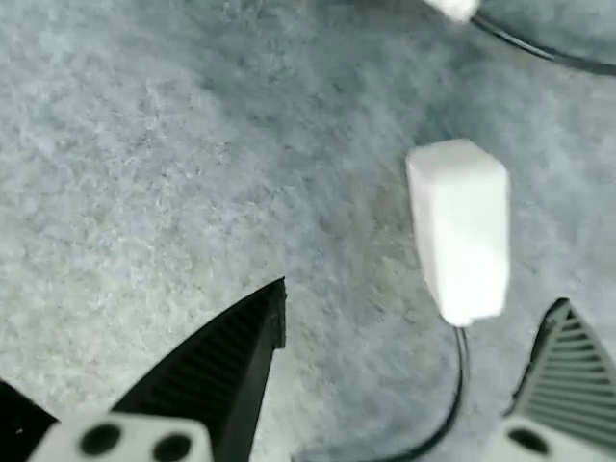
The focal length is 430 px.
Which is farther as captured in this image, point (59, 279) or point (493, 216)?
point (59, 279)

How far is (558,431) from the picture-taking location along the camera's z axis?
0.243ft

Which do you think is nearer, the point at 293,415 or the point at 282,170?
the point at 282,170

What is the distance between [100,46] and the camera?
125 mm

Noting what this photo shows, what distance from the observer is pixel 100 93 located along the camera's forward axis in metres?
0.13

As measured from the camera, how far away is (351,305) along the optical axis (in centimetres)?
15.8

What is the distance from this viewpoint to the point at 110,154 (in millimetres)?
137

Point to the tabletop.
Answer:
[145,144]

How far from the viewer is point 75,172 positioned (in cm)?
14.0

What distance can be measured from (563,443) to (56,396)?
176 mm

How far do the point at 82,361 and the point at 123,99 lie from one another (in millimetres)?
101

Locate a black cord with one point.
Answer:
[461, 376]

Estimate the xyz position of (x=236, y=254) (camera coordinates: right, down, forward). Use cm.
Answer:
(-2.5, 0.8, 15.1)

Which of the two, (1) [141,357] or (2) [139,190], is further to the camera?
(1) [141,357]

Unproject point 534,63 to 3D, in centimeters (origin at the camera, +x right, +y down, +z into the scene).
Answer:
(6.5, -4.9, 12.5)

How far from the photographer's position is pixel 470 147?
0.402 ft

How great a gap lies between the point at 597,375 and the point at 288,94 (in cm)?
10.3

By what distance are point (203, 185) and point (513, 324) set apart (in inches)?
4.77

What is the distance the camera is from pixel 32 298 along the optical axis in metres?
0.16
